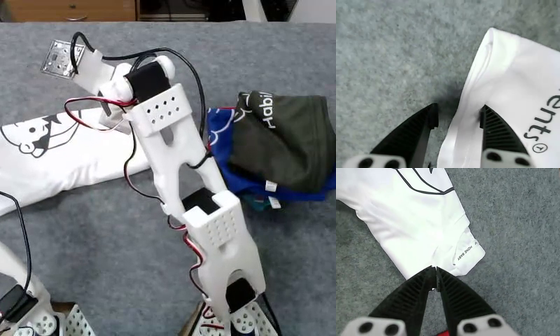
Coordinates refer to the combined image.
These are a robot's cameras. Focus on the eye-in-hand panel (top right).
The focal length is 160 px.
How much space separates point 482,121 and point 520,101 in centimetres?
3.1

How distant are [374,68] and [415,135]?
5.4 centimetres

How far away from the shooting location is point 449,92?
0.116 metres

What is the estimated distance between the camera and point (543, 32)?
0.102 metres

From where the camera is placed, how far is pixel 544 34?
0.335 feet

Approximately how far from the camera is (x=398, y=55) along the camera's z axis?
0.348 feet

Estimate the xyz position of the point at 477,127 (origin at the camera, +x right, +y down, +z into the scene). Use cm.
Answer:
(2.5, 3.4, 12.2)

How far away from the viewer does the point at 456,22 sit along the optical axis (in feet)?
0.328

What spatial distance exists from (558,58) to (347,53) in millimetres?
138

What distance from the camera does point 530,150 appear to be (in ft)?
0.413

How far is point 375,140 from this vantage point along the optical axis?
0.132 meters

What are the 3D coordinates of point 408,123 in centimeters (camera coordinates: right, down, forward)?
(-2.3, 2.6, 10.2)

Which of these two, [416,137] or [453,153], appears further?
[453,153]

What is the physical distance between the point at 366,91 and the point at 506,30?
105 mm

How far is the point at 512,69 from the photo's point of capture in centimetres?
10.6

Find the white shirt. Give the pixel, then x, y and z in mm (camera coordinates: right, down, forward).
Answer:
[511,80], at (46, -1, 109)
